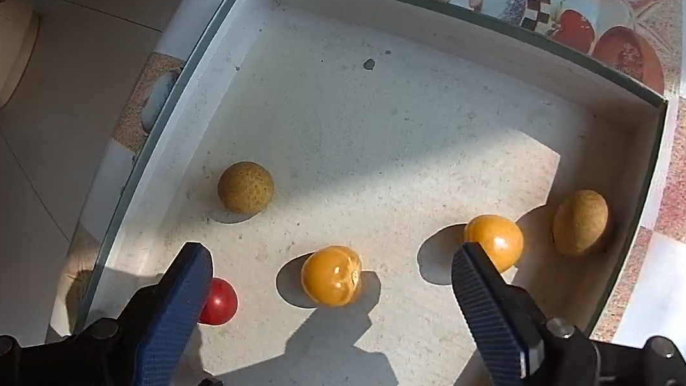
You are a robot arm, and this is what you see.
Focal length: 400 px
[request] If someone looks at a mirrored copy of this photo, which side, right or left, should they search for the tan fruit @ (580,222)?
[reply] left
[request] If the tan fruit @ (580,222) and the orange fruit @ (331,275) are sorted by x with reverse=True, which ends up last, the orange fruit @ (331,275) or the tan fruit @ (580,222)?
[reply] the orange fruit
